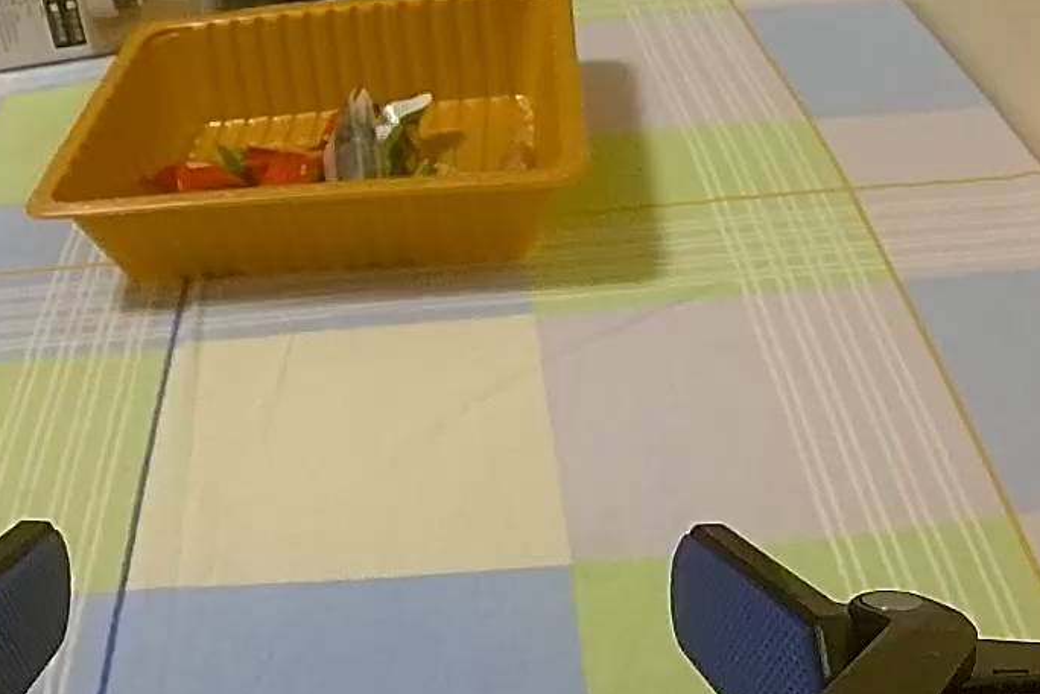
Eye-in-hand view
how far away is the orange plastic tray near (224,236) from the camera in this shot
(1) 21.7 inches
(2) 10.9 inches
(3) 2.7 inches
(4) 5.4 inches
(1)

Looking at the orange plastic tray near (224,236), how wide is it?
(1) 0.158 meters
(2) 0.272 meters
(2)

